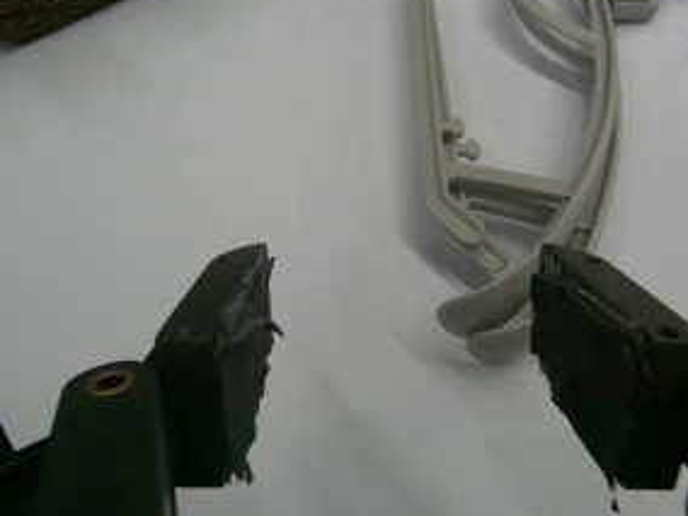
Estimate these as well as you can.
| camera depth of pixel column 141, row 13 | 33.1cm |
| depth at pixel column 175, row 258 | 22.5cm |
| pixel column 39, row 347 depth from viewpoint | 20.7cm |
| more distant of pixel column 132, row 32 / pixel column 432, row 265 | Pixel column 132, row 32 |
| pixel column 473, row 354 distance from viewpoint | 18.0cm |
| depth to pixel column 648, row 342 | 6.8cm |
